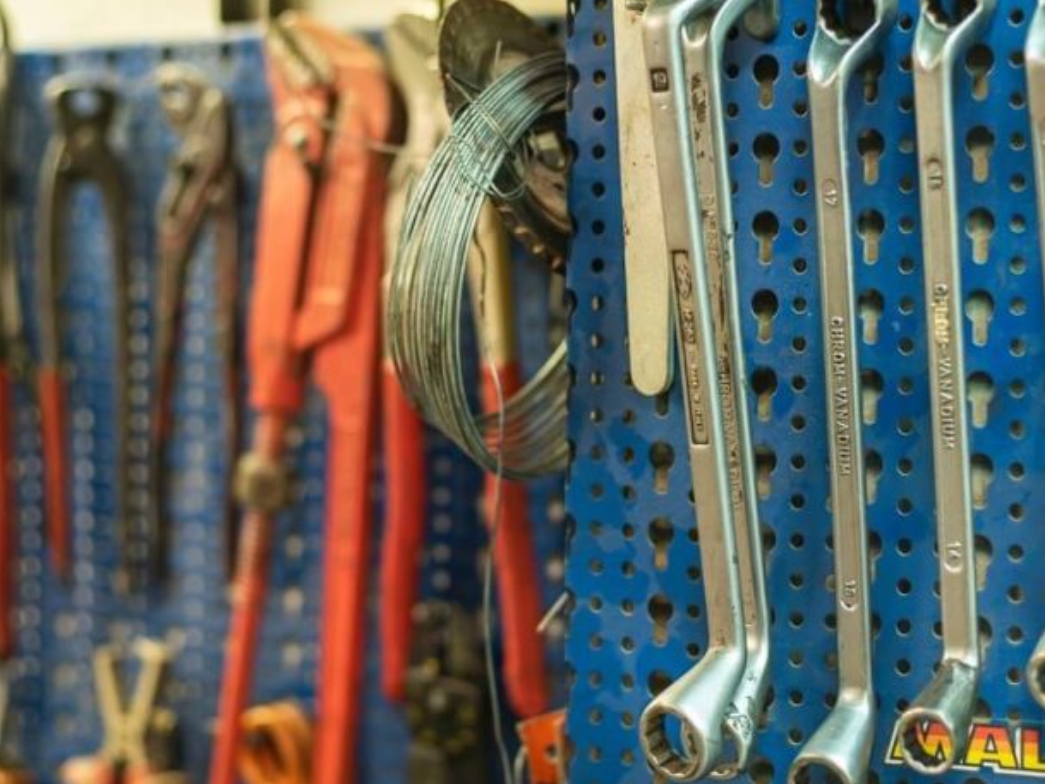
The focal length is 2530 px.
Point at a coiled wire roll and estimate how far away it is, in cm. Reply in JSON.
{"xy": [441, 278], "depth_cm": 87.6}
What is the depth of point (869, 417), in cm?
82.9
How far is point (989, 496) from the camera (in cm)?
81.2
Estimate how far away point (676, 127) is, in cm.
81.6
